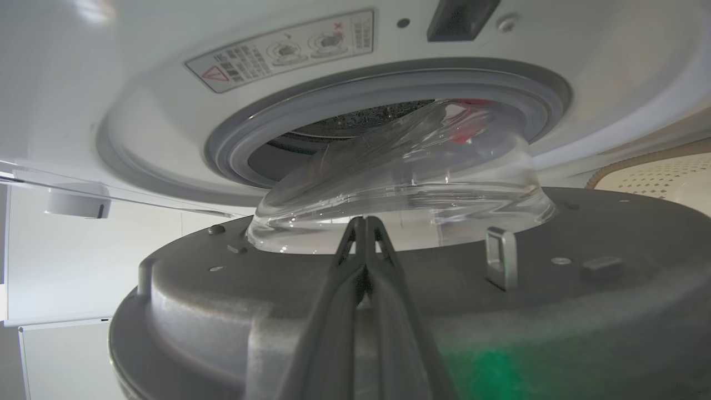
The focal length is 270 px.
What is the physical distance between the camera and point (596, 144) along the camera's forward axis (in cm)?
25.2

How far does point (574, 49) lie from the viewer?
119 millimetres

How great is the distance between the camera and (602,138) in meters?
0.235

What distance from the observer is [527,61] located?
125 mm

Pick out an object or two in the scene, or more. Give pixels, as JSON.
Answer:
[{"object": "glass bowl", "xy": [400, 189]}, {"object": "washing machine", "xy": [166, 128]}]

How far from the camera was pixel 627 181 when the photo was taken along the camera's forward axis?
31.2 centimetres
